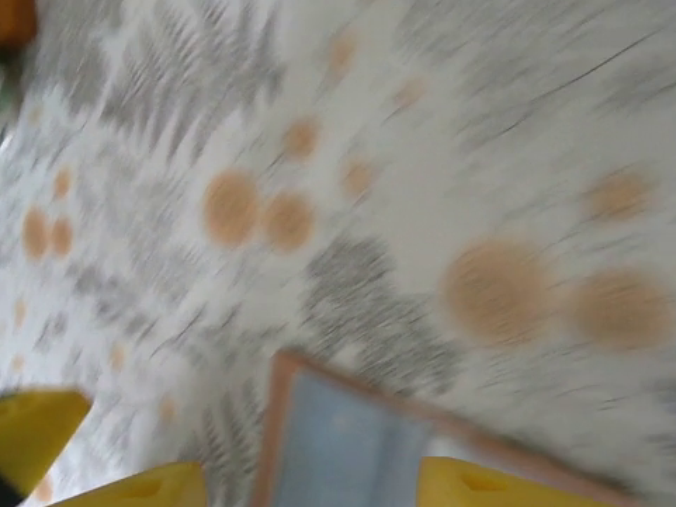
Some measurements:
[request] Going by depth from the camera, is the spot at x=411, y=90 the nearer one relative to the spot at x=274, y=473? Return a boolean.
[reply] true
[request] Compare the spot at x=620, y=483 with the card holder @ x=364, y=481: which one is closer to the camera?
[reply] spot at x=620, y=483
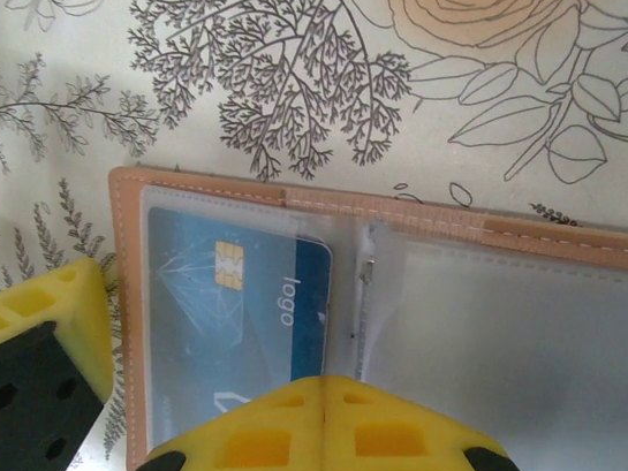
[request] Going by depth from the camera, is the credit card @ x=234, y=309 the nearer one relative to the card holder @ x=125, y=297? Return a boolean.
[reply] true
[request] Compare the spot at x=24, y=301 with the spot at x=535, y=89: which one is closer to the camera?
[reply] spot at x=535, y=89
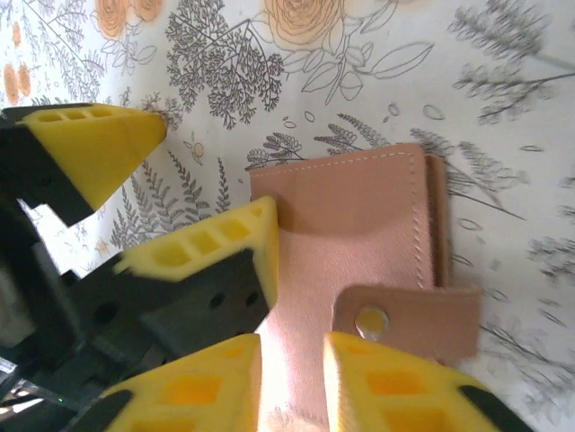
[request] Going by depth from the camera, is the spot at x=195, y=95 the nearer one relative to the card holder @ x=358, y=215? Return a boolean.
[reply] false
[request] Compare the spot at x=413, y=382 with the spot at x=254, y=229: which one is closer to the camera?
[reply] spot at x=413, y=382
